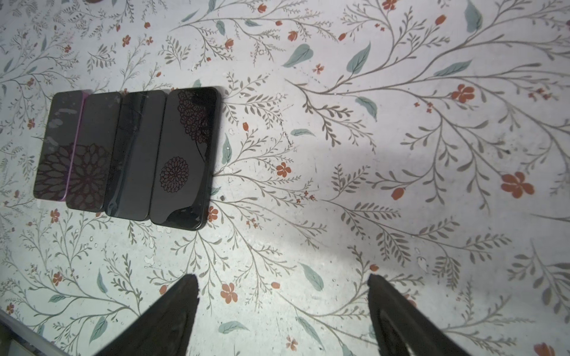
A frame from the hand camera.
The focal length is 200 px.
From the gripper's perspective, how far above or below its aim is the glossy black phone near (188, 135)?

That's 2.3 cm up, gripper frame.

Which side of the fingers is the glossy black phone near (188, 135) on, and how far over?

Best guess: 10.2 cm left.

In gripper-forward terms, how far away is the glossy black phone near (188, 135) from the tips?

15.5 cm along the approach axis.

